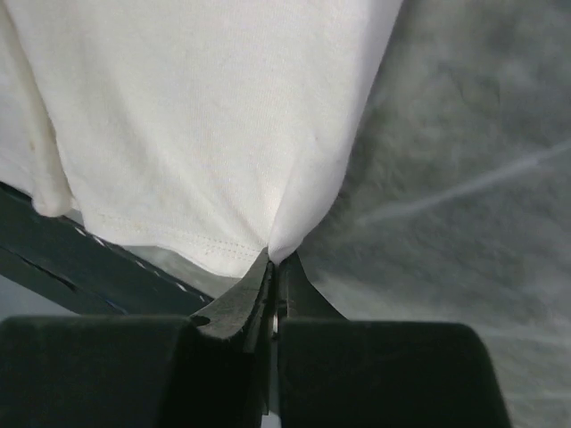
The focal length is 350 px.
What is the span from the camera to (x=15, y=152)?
0.16 meters

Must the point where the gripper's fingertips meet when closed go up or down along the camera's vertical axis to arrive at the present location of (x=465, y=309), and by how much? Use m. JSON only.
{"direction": "down", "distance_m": 0.021}

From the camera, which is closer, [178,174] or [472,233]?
[472,233]

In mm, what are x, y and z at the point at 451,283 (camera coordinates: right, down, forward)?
(60, 27, 133)

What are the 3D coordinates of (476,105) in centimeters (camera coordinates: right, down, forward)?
(4.7, -2.7, 8.9)

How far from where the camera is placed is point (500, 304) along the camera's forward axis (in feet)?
0.43

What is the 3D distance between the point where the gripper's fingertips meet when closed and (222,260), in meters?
0.03

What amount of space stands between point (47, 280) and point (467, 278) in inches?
10.42

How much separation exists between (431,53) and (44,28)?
0.12m

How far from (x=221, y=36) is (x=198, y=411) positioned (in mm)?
91

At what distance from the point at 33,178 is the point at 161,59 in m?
0.10

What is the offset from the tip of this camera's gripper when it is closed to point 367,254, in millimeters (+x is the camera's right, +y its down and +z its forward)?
(34, -2, -12)

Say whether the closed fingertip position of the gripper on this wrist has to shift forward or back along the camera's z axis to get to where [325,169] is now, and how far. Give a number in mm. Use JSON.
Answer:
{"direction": "back", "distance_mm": 41}

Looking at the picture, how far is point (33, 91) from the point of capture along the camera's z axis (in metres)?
0.13

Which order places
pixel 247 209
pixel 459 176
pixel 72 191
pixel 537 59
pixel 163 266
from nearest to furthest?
1. pixel 537 59
2. pixel 459 176
3. pixel 247 209
4. pixel 72 191
5. pixel 163 266

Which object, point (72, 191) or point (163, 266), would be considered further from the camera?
point (163, 266)

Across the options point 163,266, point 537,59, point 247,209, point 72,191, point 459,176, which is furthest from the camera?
point 163,266

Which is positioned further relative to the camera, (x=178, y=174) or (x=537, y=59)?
(x=178, y=174)

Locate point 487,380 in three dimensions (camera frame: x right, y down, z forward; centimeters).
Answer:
(1.7, 1.5, 3.1)

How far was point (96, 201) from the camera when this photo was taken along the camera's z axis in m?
0.16

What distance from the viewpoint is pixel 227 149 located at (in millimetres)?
120

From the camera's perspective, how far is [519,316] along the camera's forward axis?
0.13 metres

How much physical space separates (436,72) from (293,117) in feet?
0.13

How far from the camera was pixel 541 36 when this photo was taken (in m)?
0.07

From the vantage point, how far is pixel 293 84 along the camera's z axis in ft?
0.32

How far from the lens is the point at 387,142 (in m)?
0.10

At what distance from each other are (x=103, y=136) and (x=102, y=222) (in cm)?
4.7
